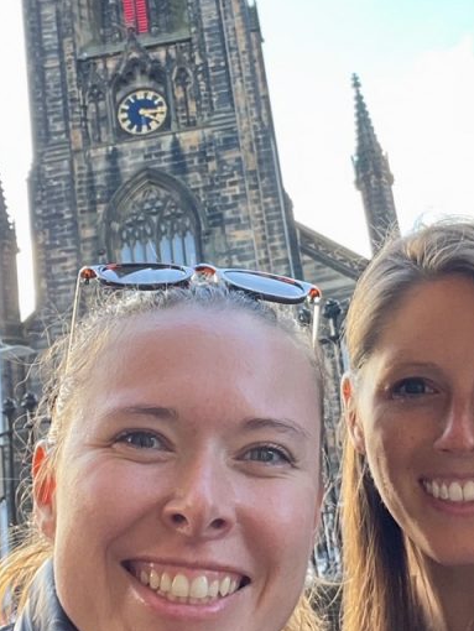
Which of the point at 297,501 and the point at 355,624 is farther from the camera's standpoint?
the point at 355,624

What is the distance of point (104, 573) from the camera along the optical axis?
1297 millimetres

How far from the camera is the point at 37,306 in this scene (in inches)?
902

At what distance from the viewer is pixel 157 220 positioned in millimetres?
22939

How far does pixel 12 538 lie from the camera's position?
7.26 m

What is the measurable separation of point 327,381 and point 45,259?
21511 millimetres

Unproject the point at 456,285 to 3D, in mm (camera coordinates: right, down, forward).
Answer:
(483, -67, 1758)

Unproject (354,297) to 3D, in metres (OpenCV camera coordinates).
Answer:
(0.30, -0.05, 2.08)

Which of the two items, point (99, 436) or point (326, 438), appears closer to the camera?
point (99, 436)

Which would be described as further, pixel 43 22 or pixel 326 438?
pixel 43 22

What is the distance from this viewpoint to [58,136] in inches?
939

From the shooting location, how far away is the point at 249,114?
23160mm

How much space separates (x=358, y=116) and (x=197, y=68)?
724 cm

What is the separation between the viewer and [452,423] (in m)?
1.67

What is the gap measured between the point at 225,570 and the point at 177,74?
2406 centimetres

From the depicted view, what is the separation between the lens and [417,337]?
176cm

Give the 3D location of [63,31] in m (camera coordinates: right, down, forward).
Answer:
(-5.23, -8.63, 24.62)

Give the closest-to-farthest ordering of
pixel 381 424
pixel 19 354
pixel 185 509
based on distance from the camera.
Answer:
1. pixel 185 509
2. pixel 381 424
3. pixel 19 354

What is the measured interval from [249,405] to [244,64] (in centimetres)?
2327

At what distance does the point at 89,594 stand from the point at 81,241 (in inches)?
874

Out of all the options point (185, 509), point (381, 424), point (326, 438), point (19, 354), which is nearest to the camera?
point (185, 509)

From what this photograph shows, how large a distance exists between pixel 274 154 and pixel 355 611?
21820 mm

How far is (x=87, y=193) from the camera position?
23461mm
